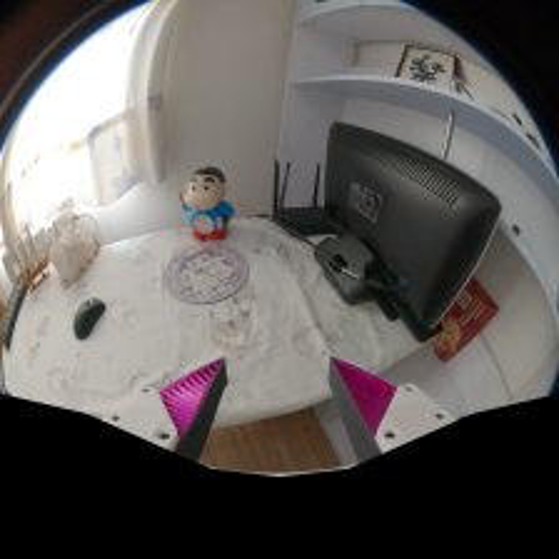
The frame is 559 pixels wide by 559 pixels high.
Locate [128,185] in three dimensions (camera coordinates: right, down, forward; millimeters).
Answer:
(-584, -358, 631)

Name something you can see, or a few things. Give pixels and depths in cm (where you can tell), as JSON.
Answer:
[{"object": "figurine", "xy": [210, 200], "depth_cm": 52.7}, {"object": "red box", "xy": [465, 318]}, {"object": "white table", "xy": [150, 350], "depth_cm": 36.8}, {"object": "black monitor", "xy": [400, 213], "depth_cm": 35.6}, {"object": "round patterned plate", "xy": [205, 270], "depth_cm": 54.4}, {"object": "mouse", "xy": [91, 315]}]

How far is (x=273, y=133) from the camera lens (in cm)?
74.8

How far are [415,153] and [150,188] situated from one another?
910mm

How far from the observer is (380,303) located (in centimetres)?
52.0

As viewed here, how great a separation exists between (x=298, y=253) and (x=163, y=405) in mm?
591

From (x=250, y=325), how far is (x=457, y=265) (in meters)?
0.422

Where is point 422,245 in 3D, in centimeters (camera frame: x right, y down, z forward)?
(26.1, -6.0, 33.2)

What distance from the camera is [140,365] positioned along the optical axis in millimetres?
339

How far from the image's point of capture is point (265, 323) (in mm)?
459

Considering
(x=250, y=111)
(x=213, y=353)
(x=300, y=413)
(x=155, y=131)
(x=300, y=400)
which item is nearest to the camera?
(x=300, y=400)

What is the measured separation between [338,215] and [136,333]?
615 millimetres

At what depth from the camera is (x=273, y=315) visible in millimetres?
475

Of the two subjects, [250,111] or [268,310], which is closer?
[268,310]

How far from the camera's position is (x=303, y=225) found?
0.715 meters

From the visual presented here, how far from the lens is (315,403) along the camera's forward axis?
0.363 m

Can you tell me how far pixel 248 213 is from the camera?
978mm

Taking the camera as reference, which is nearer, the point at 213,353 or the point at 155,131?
the point at 213,353
